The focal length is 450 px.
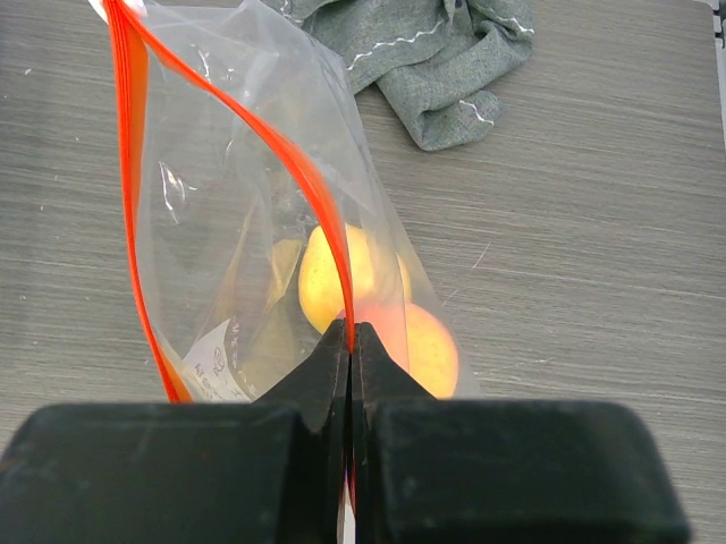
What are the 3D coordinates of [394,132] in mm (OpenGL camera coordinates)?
(33, 127, -389)

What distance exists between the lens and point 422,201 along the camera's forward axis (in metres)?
0.38

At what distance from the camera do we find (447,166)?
1.267 feet

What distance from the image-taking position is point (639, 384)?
357 millimetres

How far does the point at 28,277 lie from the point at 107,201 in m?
0.08

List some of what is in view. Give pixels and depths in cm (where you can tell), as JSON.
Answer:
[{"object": "desk", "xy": [590, 283], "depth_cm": 37.4}, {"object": "zip-top bag", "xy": [226, 226]}, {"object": "zipper", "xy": [131, 170]}]

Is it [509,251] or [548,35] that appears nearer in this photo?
[509,251]

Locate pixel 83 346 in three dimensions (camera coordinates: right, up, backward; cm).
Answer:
(-19.8, -5.0, -32.0)

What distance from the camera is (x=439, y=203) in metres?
0.38

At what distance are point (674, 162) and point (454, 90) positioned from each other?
0.756 feet

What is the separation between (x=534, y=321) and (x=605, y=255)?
0.299 ft

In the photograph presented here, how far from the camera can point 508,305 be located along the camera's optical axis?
361 millimetres

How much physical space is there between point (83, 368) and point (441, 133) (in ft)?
1.08

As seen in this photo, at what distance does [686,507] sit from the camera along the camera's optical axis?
1.110 feet

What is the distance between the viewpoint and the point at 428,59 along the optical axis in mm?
382

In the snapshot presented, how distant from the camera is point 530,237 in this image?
1.240ft

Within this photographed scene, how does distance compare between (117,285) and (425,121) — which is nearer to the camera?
(117,285)

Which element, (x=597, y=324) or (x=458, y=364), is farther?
(x=597, y=324)
